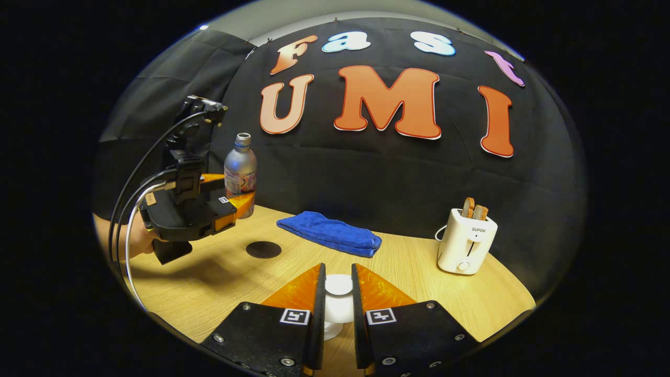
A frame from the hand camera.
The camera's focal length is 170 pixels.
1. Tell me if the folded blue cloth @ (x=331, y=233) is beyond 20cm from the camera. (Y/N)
Y
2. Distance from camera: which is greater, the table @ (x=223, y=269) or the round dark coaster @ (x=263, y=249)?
The round dark coaster
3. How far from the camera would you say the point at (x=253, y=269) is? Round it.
31cm
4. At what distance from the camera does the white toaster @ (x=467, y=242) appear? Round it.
29cm
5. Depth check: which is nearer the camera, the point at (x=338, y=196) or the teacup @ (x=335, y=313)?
The teacup @ (x=335, y=313)
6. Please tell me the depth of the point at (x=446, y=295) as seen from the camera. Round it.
24cm
